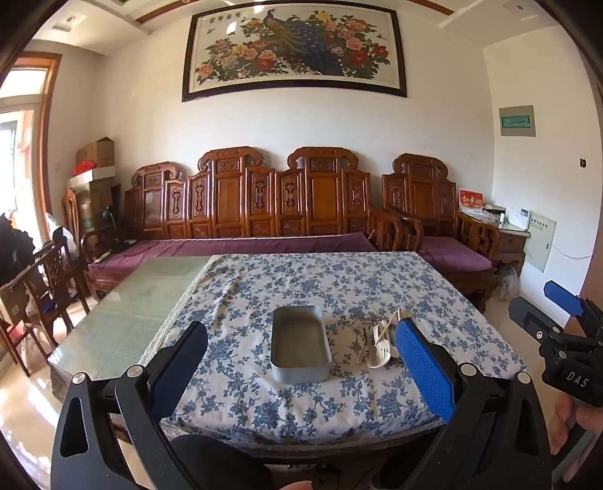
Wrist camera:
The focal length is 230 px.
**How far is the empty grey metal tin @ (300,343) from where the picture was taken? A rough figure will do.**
I'd say 54 cm.

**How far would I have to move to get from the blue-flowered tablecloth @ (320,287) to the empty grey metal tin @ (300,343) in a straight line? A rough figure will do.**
roughly 28 cm

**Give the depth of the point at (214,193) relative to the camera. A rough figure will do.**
Approximately 165 cm.

